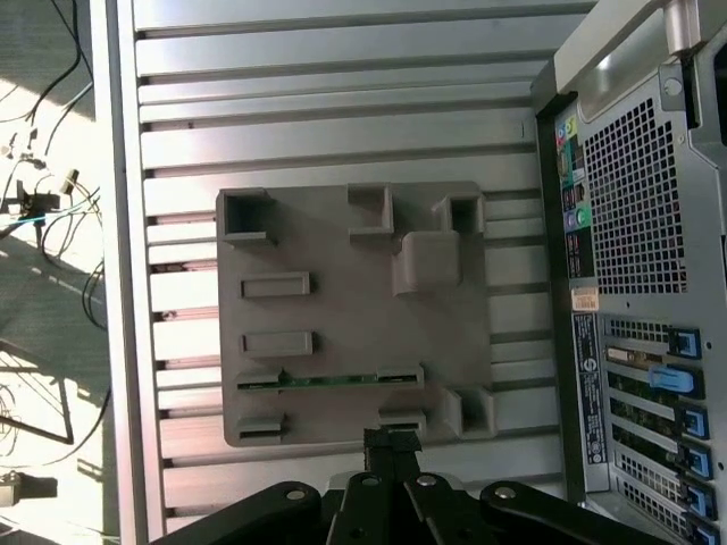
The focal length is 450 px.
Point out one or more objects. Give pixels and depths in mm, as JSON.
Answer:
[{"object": "grey holder tray", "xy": [341, 245], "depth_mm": 365}]

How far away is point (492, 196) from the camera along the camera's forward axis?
377 millimetres

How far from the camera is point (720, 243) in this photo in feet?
0.68

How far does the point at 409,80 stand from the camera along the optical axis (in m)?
0.38

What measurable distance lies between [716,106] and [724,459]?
0.575 ft

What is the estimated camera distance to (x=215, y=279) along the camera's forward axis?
1.209 ft

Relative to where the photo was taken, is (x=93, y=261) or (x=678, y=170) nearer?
(x=678, y=170)

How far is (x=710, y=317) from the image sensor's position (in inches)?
8.58

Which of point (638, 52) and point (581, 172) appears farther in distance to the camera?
point (581, 172)

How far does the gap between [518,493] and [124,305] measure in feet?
1.14

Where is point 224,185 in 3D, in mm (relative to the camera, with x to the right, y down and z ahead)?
(-113, -77, 372)

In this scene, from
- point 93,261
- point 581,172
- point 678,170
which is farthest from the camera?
point 93,261

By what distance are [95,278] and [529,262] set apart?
1.18 meters

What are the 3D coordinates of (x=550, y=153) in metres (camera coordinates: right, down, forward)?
(0.152, -0.101, 0.359)

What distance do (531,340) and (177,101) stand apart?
1.171 ft

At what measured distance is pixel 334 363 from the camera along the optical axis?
1.183 ft

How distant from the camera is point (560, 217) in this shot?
1.177ft

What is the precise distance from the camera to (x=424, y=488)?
110 mm
